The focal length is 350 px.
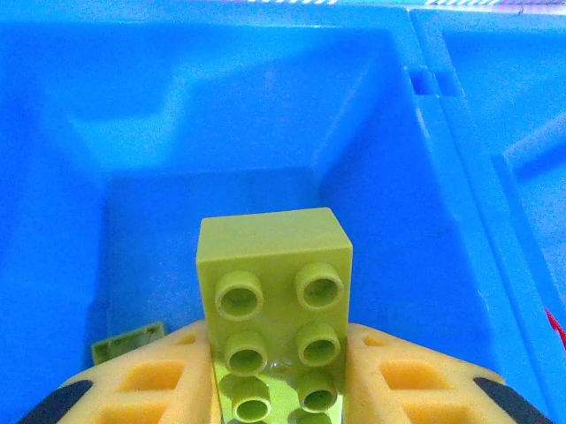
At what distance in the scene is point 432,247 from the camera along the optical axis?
0.12m

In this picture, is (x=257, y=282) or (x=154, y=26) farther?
(x=154, y=26)

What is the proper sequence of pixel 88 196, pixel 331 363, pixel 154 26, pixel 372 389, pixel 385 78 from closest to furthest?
1. pixel 372 389
2. pixel 331 363
3. pixel 154 26
4. pixel 385 78
5. pixel 88 196

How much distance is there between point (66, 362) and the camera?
139 mm

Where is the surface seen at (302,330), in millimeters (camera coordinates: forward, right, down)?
(78, 5, 27)

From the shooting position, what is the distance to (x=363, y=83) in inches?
6.11

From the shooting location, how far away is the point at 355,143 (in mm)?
173

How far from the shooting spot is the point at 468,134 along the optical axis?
12.1 cm

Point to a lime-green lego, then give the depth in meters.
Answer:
(274,291), 0.074 meters

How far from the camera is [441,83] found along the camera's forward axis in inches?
5.06

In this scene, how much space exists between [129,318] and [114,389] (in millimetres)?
132

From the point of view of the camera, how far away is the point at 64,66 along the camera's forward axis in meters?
0.13

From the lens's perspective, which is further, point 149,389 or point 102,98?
point 102,98

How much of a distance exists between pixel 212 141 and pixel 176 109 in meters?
0.03

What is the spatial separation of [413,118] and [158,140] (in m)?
0.12

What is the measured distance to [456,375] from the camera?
6.4cm

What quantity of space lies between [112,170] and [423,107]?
162 millimetres

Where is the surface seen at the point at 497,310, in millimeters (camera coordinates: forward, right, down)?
(101, 64, 29)
